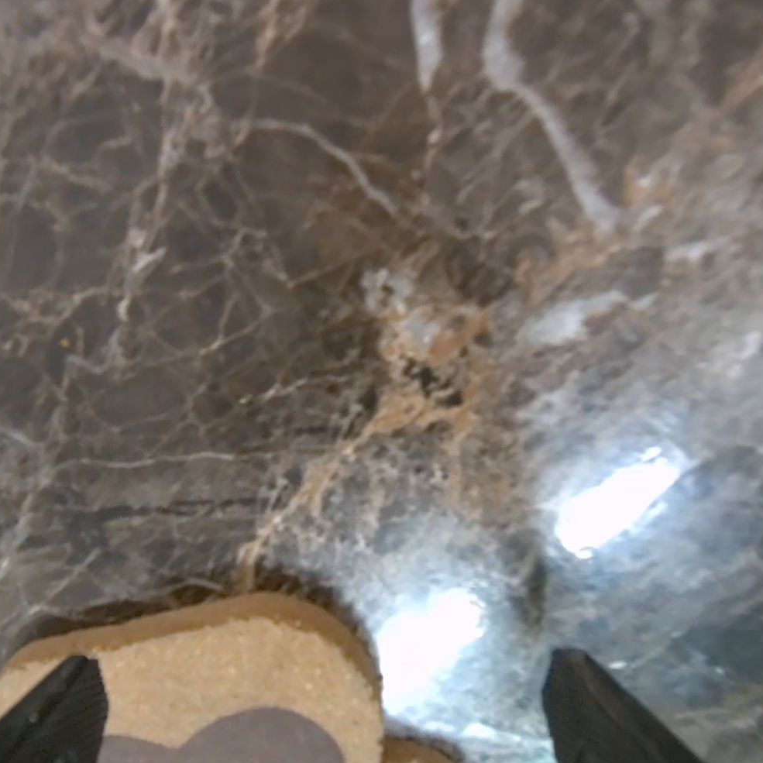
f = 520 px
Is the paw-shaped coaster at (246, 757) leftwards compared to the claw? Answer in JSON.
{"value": true}

